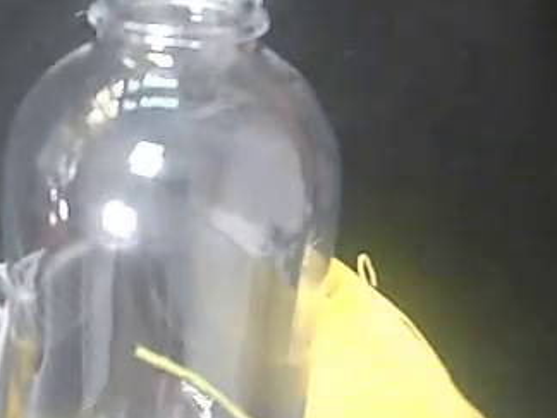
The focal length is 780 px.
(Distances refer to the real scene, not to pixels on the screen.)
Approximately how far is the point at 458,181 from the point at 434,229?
11 millimetres

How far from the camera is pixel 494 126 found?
0.169m

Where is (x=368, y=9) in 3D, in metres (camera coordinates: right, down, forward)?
(0.018, -0.041, 0.164)

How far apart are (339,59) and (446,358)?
68 millimetres

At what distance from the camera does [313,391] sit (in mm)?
103

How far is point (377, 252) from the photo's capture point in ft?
0.565

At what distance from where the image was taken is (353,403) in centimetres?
10.1

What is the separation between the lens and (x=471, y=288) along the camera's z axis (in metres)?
0.174

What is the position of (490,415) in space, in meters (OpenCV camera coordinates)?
(0.044, 0.044, 0.179)

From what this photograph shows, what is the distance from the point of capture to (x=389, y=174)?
170 millimetres

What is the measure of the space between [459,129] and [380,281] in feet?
0.117

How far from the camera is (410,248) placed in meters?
0.172

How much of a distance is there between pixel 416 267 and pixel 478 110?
0.115 feet

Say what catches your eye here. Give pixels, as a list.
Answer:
- topless bottle (171, 107)

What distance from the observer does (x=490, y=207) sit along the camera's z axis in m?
0.172
